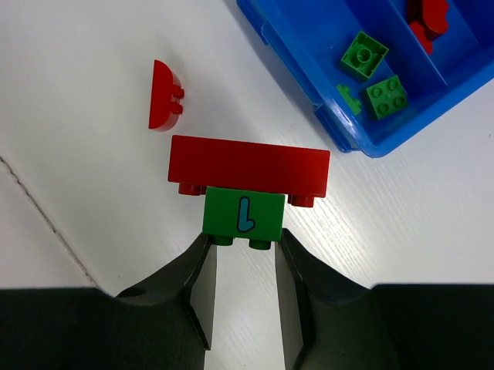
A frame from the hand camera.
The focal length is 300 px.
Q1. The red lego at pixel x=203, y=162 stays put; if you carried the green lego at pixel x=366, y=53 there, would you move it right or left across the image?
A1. left

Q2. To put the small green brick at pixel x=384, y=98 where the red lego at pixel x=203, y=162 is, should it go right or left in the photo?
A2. left

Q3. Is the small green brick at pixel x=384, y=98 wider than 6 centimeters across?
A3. no

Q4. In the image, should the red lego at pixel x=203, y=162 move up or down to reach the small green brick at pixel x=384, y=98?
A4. up

